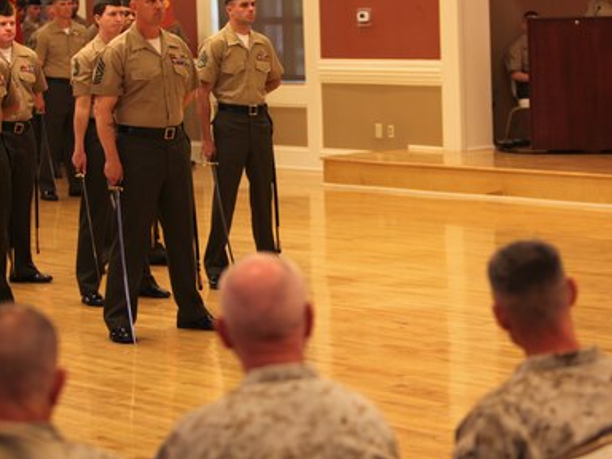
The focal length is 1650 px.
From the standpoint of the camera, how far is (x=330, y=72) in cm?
1392

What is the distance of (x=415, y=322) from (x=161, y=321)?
3.84ft

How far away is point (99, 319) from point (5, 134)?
138 cm

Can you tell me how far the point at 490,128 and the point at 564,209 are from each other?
2400 millimetres

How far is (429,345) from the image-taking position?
22.5ft

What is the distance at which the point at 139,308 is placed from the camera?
26.0 ft

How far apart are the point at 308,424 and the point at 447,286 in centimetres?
554

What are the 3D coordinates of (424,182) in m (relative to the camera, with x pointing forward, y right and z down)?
(12.08, 0.87, -0.34)

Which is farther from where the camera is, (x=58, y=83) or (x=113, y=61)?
(x=58, y=83)

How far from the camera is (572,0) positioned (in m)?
14.3

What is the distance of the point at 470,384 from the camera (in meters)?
6.15

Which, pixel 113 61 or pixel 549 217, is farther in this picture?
pixel 549 217

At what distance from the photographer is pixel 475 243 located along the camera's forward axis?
9.61 meters

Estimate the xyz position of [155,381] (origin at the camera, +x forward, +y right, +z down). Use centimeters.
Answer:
(639, -58, 59)

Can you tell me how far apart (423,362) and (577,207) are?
4658 millimetres

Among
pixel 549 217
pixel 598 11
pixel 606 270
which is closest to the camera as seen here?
pixel 606 270

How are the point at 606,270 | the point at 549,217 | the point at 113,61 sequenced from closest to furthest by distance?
the point at 113,61 → the point at 606,270 → the point at 549,217

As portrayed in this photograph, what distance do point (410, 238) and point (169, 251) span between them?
10.0 ft

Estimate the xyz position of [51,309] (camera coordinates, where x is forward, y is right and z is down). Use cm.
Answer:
(803, -123, 39)

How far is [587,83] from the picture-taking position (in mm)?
12218

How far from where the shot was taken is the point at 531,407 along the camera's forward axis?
2.89m

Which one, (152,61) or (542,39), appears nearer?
(152,61)

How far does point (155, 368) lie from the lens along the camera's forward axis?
6.61 metres
